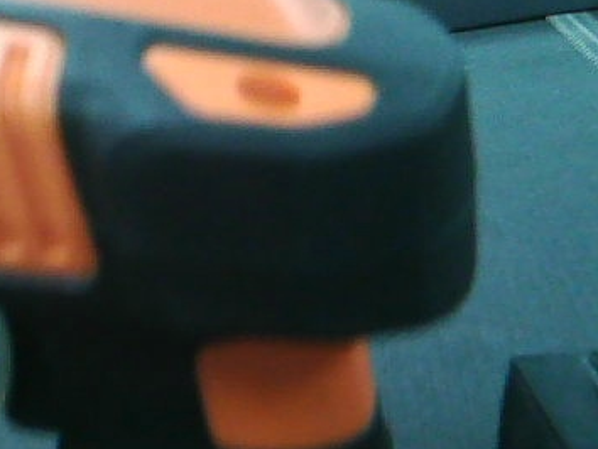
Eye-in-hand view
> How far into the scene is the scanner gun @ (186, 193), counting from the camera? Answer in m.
0.07 metres
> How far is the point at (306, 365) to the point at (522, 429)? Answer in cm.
4 centimetres
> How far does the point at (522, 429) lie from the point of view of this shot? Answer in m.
0.12 metres
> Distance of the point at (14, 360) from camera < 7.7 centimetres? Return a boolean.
false
